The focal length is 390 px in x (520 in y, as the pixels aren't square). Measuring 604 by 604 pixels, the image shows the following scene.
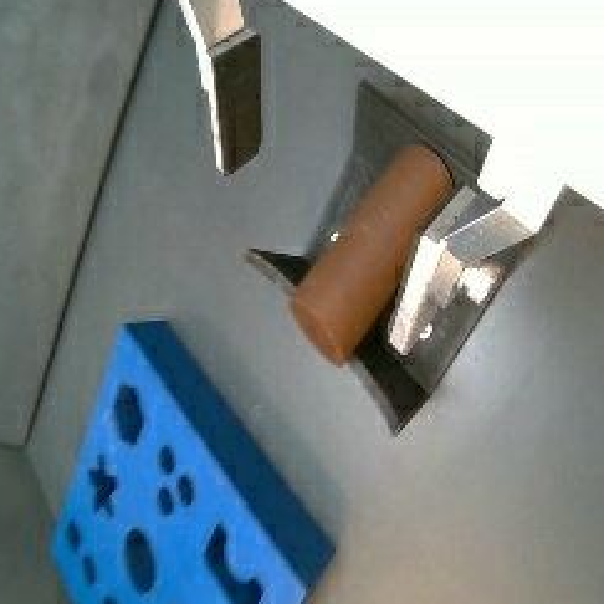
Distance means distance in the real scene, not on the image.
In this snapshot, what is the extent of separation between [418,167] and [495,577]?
0.196 m

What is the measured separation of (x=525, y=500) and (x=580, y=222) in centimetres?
12.6

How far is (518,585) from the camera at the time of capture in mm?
238

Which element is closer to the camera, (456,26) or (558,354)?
(456,26)

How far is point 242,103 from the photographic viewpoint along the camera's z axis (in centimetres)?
13.1

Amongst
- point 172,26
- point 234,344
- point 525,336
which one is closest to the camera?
point 525,336

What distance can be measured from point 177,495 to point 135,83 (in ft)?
1.036

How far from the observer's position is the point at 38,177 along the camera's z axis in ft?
1.341

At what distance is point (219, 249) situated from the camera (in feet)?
1.151

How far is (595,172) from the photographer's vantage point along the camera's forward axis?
0.062 meters

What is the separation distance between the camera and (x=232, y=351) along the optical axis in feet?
1.131

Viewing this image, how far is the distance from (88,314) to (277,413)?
10.73 inches

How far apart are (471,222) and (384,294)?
0.367 feet

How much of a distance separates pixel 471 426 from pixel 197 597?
22.9cm

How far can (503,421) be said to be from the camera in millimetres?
241

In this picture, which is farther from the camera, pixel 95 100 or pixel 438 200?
pixel 95 100

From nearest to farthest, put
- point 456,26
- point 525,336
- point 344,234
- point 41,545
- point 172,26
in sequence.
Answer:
point 456,26
point 344,234
point 525,336
point 172,26
point 41,545

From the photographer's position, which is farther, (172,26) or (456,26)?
(172,26)

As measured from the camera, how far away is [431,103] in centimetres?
26.1

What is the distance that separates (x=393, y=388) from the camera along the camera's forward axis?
225 millimetres

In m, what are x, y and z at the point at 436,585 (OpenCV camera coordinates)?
(0.090, 0.143, 0.261)

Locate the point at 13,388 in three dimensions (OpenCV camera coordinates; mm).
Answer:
(-376, 85, 489)

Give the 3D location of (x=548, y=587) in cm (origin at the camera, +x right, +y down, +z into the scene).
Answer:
(14.5, 12.6, 23.0)
